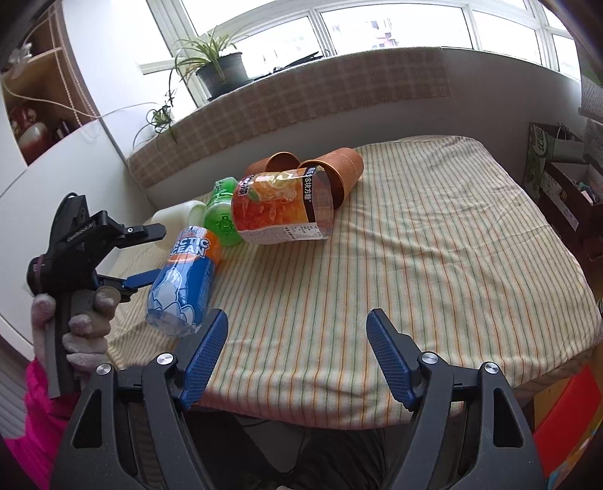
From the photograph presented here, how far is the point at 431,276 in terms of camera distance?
17.6cm

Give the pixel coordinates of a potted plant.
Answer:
(219, 72)

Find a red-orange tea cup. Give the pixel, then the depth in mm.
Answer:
(279, 205), 218 mm

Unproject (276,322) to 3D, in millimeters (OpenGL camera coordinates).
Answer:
(-18, -65, -204)

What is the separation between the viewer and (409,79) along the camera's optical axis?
35.3cm

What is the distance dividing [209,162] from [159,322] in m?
0.493

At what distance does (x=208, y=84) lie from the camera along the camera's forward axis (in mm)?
495

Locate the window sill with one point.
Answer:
(302,102)

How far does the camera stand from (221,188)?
1.084ft

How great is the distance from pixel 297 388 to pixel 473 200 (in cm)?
27.1

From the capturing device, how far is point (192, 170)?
58.3cm

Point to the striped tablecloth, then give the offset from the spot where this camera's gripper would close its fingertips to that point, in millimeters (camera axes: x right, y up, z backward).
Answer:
[415,245], offset (113, 41, -75)

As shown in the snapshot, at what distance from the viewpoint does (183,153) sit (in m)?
0.547

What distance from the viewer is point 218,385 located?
0.558 feet

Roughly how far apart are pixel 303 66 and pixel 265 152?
9.17 inches

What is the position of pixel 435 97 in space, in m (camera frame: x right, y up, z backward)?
(0.308, 0.341, -0.366)

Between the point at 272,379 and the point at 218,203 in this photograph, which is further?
the point at 218,203

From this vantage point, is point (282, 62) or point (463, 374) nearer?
point (463, 374)

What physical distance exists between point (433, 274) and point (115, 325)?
0.442m

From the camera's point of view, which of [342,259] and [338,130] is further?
[338,130]

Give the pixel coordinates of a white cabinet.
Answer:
(45, 196)

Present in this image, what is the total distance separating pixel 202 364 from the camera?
0.077 m
